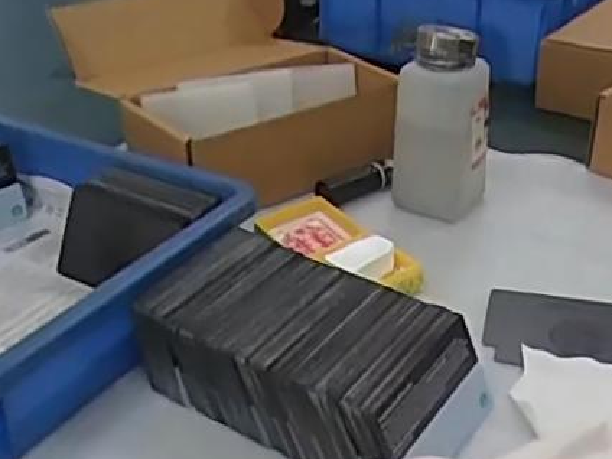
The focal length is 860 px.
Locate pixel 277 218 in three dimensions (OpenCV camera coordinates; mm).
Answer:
(-18, -7, 566)

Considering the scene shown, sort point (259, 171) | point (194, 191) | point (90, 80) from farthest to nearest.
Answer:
point (90, 80), point (259, 171), point (194, 191)

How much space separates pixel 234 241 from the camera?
46.3 cm

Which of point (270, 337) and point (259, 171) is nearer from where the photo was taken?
point (270, 337)

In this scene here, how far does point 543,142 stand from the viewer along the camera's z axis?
2.352ft

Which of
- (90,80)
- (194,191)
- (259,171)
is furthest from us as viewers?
(90,80)

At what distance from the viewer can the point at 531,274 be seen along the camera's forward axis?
1.685 feet

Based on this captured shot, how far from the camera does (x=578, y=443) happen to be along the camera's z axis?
38.3 cm

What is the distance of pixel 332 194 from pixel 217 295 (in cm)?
17.7

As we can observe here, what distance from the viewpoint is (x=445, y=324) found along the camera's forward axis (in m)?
0.407

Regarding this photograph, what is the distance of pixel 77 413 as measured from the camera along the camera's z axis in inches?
16.89

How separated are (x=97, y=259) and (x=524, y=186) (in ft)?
0.961

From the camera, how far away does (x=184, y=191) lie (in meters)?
0.505

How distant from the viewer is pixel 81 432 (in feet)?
1.382

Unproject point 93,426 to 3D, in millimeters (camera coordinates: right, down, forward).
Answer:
(-101, 94, 424)

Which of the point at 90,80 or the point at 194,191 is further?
the point at 90,80

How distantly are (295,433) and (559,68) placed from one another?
47.6 centimetres

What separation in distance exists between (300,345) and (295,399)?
0.089 feet

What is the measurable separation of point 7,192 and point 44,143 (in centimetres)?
4.6

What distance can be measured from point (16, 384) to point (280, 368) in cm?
11.3

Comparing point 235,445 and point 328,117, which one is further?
point 328,117

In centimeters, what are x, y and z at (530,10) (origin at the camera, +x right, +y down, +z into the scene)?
(19.2, -18.8, 71.9)

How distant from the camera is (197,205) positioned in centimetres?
49.7
